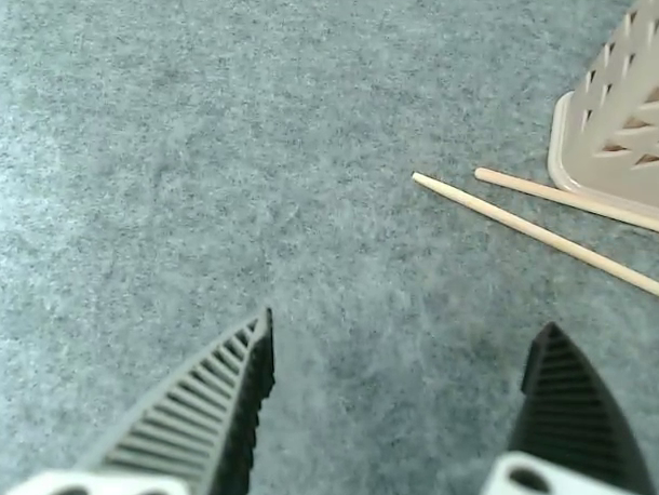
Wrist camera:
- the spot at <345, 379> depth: 0.175 m
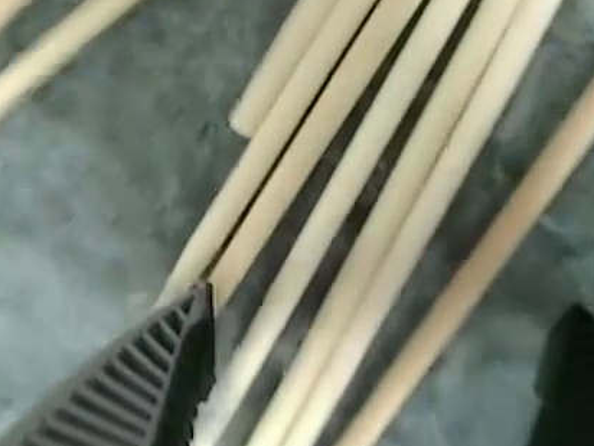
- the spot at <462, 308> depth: 0.124 m
